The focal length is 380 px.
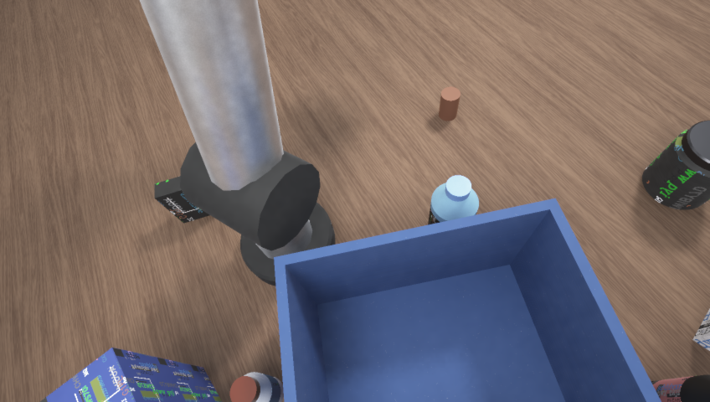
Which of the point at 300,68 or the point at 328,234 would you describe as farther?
the point at 300,68

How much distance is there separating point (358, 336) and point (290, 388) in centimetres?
18.6

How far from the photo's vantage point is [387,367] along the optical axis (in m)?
0.483

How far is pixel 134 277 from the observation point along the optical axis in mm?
589

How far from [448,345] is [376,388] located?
0.107 m

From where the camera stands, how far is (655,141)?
602 mm

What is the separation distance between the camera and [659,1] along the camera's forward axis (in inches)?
29.85

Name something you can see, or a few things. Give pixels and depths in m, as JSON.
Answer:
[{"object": "cylinder", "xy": [449, 103], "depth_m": 0.632}, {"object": "bottle", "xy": [257, 389], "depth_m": 0.413}]

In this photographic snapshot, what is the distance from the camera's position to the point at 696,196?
1.659ft

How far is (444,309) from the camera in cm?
51.0

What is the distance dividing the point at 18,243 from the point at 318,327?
0.557 metres

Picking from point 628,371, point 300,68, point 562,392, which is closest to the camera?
point 628,371

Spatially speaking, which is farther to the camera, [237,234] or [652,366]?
[237,234]

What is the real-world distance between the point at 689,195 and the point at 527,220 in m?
0.290

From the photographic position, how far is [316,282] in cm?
45.2

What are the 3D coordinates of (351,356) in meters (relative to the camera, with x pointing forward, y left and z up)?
(0.494, 0.005, -0.204)

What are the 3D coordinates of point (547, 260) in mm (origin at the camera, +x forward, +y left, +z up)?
(413, -212, -66)

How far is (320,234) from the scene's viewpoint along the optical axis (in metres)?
0.551
